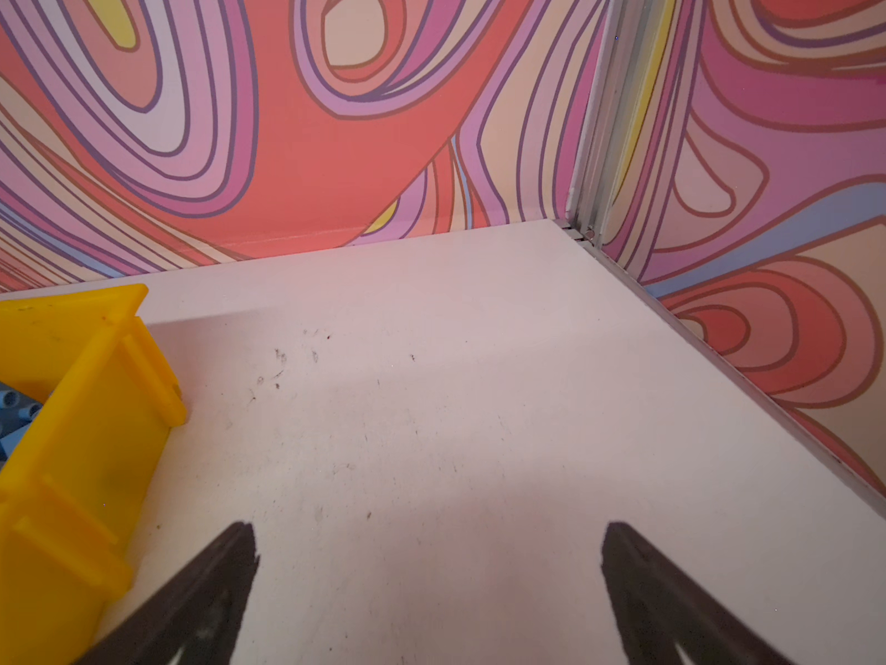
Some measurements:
Lateral offset direction of the yellow container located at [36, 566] relative to the TCP: left or right? Return JSON. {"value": "left"}
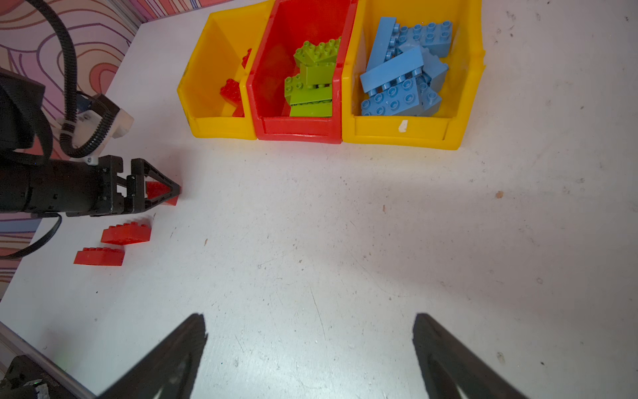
Lateral offset direction of the lime green lego located at [320, 110] relative to the TCP: left or right? Return JSON. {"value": "right"}
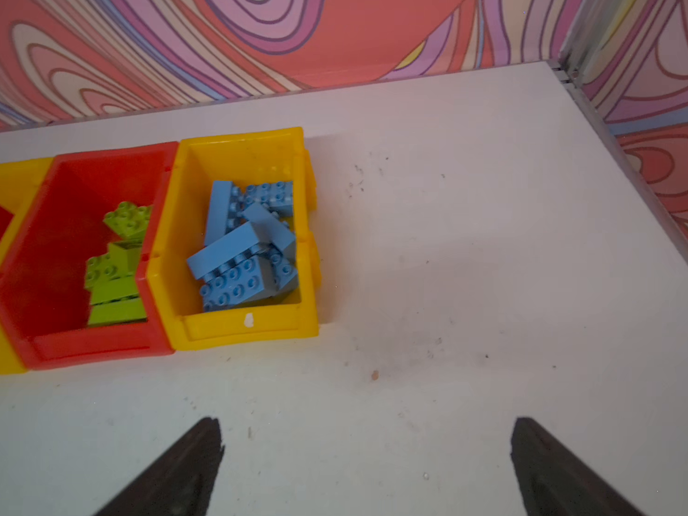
Lateral offset direction of the red container located at [37, 296] relative to the TCP: left or right? Return JSON. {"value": "left"}
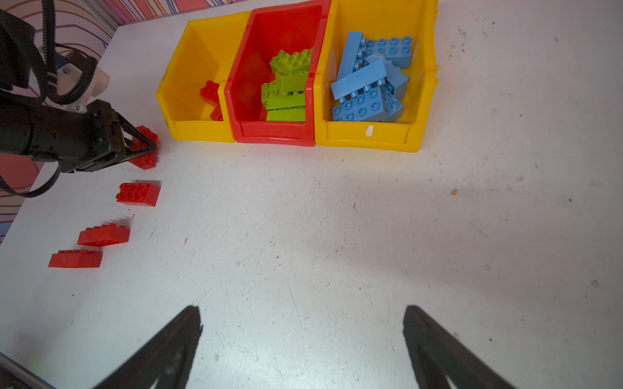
Lateral offset direction of the yellow container located at [388, 19] relative to the TCP: left or right? Return JSON. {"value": "right"}
